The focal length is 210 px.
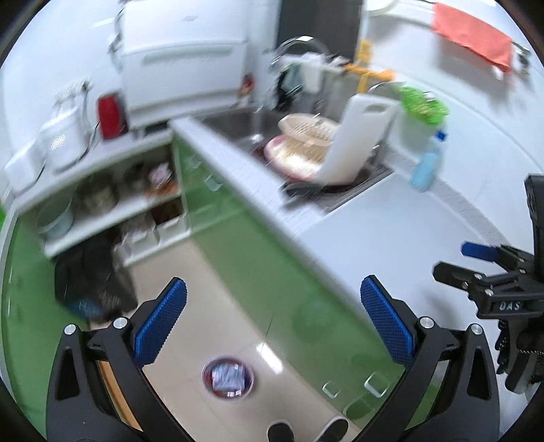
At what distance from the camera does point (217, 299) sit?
1090 millimetres

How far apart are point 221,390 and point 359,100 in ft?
3.670

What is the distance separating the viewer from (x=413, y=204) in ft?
1.590

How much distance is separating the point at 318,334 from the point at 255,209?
342 mm

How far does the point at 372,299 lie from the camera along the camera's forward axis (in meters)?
0.093

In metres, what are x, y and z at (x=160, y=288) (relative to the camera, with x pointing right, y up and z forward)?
(-0.670, -0.416, 1.091)

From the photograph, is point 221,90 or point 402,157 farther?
point 221,90

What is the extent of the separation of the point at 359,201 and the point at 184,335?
40.94 inches

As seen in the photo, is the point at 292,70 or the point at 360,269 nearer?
the point at 360,269

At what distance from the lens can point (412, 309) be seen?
268 mm

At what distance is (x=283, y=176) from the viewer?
1.672ft

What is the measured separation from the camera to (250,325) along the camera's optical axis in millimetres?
999

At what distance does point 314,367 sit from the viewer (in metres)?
0.597

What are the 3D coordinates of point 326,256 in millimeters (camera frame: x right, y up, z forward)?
(94, -61, 341)

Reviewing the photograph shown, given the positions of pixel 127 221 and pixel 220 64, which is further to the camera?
pixel 127 221

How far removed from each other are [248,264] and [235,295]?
0.494 metres

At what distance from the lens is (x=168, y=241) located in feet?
4.124
